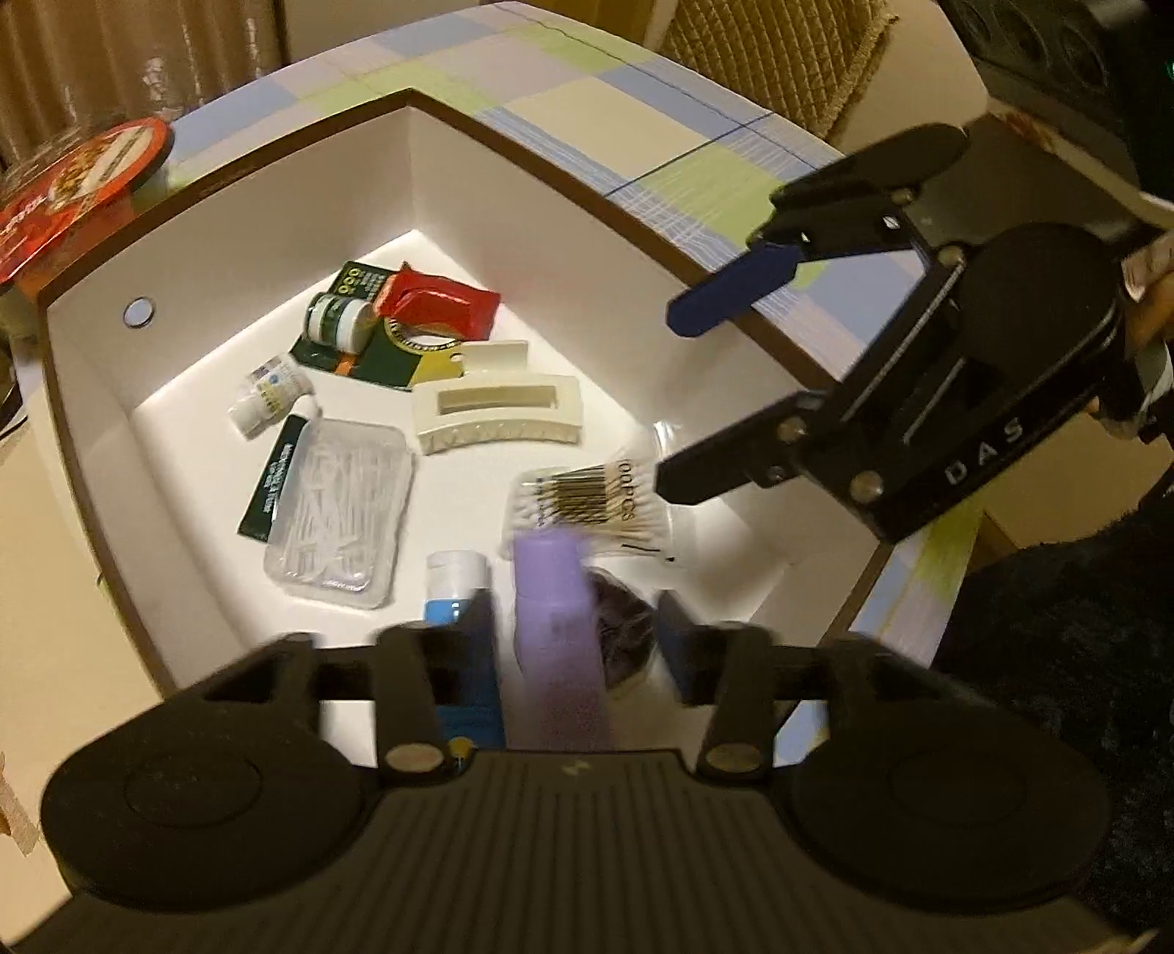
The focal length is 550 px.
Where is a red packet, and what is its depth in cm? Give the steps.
Pixel: (425, 303)
Opposite edges: (427, 332), (445, 277)
Apparent size = √((445 - 427)² + (332 - 277)²) = 58 px
True size ≈ 3.3 cm
Distance from the camera = focal length · true size / apparent size = 550 · 3.3 / 58 = 31.3 cm
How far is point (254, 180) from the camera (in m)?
0.225
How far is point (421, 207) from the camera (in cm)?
32.9
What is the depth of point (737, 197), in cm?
43.5
